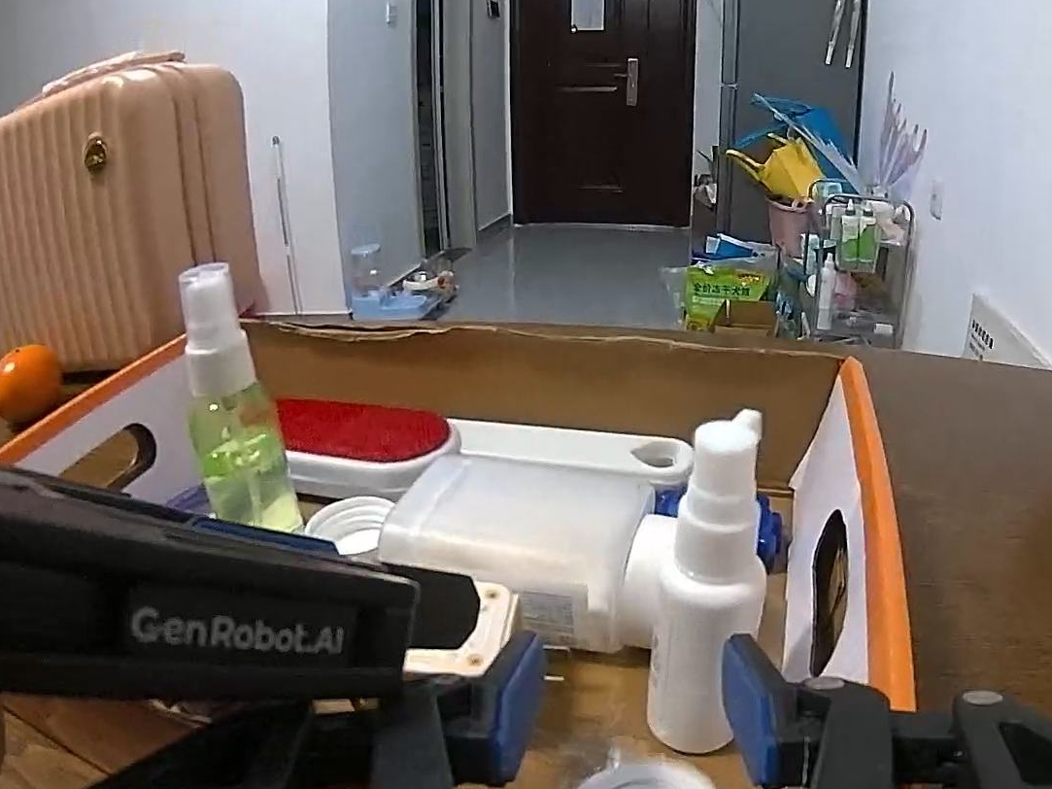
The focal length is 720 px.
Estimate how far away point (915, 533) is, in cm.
29.9
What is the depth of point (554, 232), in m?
4.28
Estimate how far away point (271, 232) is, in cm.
249.0
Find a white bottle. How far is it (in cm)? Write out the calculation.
Location: (716, 578)
Opposite edges: (661, 574), (765, 591)
Span in the image = sqrt((765 - 661)^2 + (591 - 574)^2) = 105 px
Real span: about 2.6 cm
Depth = focal length * real span / span in the image = 720 * 2.6 / 105 = 17.8 cm
